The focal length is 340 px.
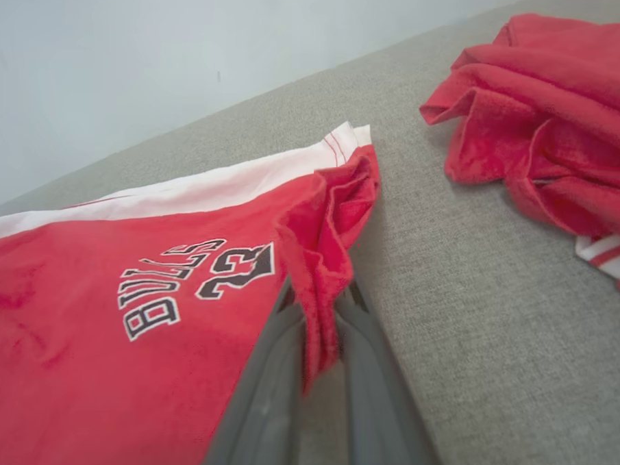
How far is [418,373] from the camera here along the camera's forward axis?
0.107m

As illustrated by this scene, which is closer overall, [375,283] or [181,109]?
[375,283]

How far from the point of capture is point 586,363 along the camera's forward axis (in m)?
0.092

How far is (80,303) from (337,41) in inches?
18.10

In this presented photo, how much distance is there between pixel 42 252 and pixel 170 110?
0.399 meters

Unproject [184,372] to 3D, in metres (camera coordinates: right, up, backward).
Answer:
(-0.041, -0.045, -0.112)

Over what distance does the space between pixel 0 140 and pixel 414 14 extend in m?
0.656

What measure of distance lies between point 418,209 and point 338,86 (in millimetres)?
178

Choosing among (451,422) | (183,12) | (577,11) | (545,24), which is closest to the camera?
(451,422)

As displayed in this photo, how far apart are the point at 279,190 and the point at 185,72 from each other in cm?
41.4

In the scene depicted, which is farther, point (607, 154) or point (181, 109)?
point (181, 109)

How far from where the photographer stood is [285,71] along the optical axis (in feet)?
1.613

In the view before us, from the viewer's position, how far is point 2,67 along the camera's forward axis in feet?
1.532

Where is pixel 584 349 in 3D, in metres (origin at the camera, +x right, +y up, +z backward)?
(0.082, -0.035, -0.094)

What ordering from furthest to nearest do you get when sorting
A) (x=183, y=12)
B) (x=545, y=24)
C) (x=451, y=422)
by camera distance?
(x=183, y=12), (x=545, y=24), (x=451, y=422)

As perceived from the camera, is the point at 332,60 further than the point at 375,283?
Yes

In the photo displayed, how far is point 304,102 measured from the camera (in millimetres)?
282

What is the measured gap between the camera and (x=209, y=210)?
0.176 meters

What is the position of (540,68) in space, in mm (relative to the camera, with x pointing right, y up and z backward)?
(91, 65, -124)

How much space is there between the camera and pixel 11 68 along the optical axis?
46.8 cm

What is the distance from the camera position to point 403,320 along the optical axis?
0.119m

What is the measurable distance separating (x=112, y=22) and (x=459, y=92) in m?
0.483

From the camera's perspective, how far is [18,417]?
0.412ft
